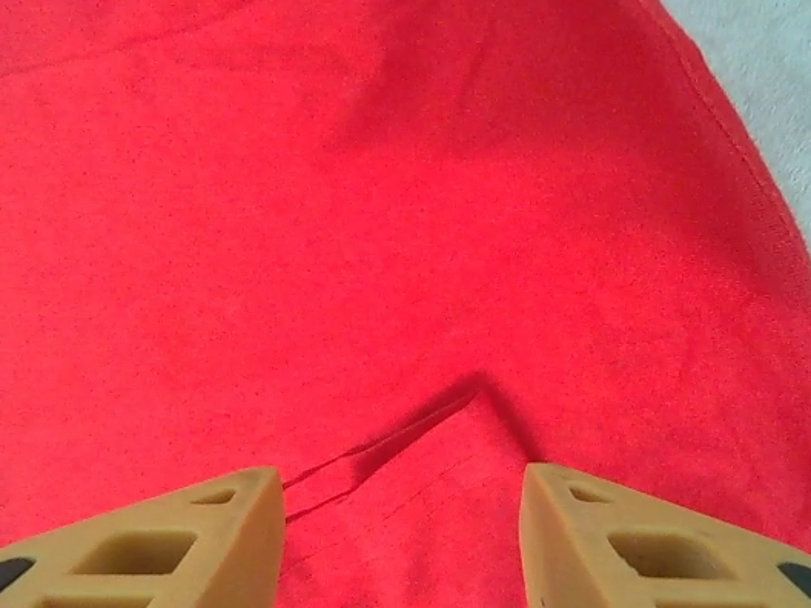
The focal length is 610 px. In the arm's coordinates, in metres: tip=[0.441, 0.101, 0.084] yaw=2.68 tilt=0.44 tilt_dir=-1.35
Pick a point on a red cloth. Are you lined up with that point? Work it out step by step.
Red cloth: pixel (291, 191)
Where the gripper would land: (478, 371)
Error right in the image ≈ -0.053 m
Error up in the image ≈ 0.048 m
Image right, in the arm's axes = (cos(yaw), sin(yaw)) = (cos(2.68), sin(2.68)) = (-0.895, 0.445)
Image up, in the arm's axes = (-sin(yaw), cos(yaw)) = (-0.445, -0.895)
Move = error right × image right + error up × image up = -0.053 × (-0.895, 0.445) + 0.048 × (-0.445, -0.895) = (0.026, -0.067) m
Target = tip + move = (0.441, 0.101) + (0.026, -0.067) = (0.467, 0.034) m
Length of the move = √(0.026² + (-0.067)²) = 0.072 m
Lined up (within 0.02 m)? 0.072 ≥ 0.02, so no
